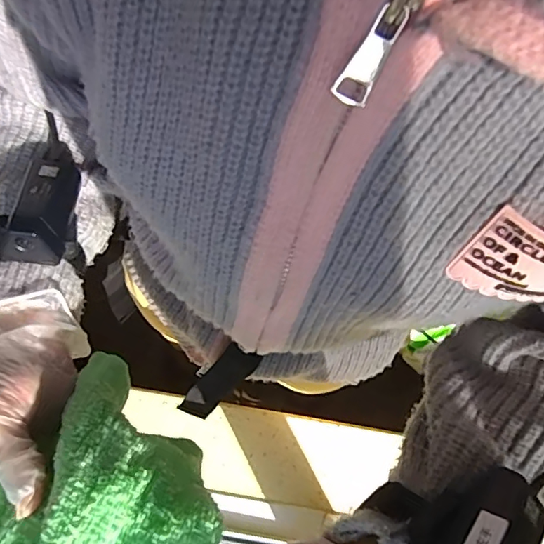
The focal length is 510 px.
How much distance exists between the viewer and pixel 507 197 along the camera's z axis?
7.67 inches

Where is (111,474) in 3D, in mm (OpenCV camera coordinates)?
(-78, 98, 237)

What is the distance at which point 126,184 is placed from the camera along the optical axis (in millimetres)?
261

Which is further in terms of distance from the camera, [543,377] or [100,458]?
[543,377]

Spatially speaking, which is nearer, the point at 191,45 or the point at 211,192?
the point at 191,45

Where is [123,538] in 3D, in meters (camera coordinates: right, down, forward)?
(-0.069, 0.123, 0.225)

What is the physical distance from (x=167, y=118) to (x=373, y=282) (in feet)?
0.394

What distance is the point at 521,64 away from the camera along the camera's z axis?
0.467ft

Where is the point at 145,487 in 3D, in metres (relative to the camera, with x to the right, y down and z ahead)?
(-0.063, 0.107, 0.243)

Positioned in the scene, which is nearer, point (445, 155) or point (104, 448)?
point (445, 155)

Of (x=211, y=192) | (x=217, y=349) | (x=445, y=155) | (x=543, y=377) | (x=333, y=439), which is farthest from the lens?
(x=333, y=439)

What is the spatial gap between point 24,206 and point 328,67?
19.8cm

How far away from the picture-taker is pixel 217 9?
0.579 ft

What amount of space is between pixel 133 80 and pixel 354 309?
0.495 ft

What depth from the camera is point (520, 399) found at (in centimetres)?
30.2

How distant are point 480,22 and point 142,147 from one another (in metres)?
0.152

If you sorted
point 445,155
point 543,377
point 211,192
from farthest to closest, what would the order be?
point 543,377
point 211,192
point 445,155

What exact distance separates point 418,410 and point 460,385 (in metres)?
0.030

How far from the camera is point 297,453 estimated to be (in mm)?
767

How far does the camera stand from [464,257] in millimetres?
220

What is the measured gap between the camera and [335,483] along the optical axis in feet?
2.493

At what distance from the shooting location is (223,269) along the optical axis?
253 millimetres

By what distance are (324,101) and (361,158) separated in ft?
0.090
